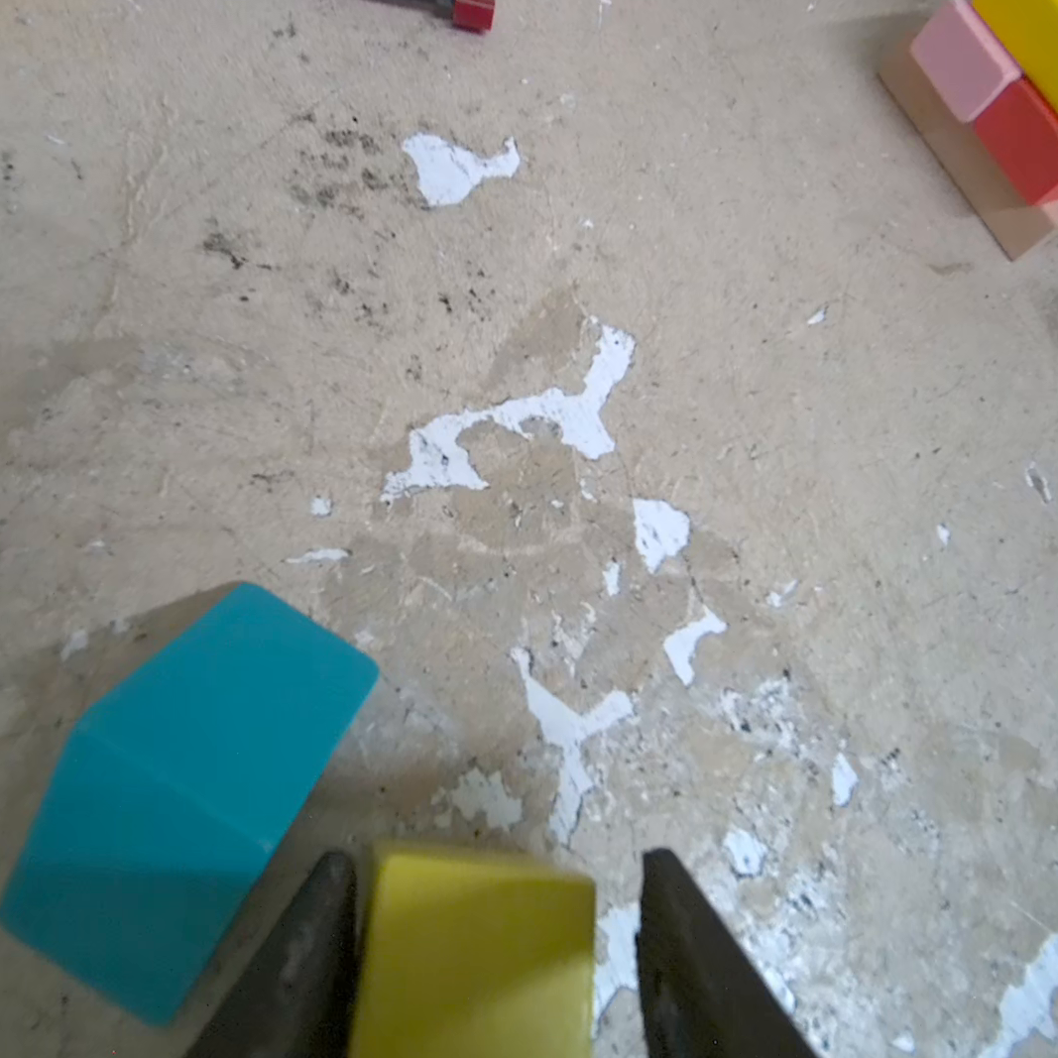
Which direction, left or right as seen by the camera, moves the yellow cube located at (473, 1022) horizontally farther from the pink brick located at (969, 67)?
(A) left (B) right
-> A
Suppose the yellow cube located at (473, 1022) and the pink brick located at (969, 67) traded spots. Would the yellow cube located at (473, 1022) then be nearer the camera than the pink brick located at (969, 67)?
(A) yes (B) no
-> B
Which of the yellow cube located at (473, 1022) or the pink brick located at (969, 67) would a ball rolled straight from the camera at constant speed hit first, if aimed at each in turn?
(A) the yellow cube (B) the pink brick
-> A
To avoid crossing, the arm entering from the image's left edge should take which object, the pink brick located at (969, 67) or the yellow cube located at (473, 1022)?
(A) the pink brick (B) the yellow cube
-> B
